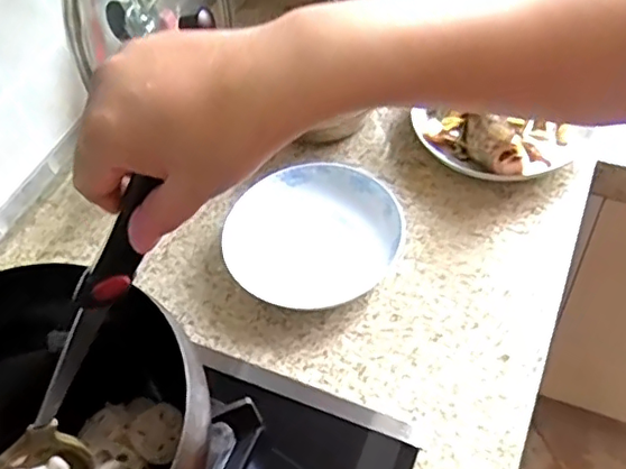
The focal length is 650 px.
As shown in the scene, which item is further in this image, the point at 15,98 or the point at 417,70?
the point at 15,98

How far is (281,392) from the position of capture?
64.3 cm

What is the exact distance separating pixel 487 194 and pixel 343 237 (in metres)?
0.178

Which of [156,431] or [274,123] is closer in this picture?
[274,123]

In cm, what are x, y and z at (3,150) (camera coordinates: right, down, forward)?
(-33.9, -9.2, 71.2)

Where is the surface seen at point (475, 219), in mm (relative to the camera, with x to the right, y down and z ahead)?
(187, -17, 748)

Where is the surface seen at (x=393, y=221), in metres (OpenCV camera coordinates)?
(0.091, -0.015, 0.737)

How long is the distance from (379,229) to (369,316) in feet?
0.353

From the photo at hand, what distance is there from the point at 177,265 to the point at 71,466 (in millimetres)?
320

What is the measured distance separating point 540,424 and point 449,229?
850 mm

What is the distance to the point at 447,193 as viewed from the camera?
0.773 metres

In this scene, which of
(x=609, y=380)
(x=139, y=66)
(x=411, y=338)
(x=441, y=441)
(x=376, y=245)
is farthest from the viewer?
(x=609, y=380)

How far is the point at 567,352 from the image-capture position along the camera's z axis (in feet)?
4.134

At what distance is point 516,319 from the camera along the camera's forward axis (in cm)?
67.0

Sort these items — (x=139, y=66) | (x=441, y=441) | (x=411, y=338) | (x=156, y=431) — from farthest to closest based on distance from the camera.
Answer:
(x=411, y=338) → (x=441, y=441) → (x=156, y=431) → (x=139, y=66)

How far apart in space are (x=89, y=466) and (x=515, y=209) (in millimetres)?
522

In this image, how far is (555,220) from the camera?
74.5cm

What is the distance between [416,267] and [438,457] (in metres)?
0.210

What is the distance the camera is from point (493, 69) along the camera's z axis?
287 mm

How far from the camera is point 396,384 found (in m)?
0.639

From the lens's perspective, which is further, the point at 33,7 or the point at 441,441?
the point at 33,7

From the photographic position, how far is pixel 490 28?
0.271 meters

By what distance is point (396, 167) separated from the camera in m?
0.802
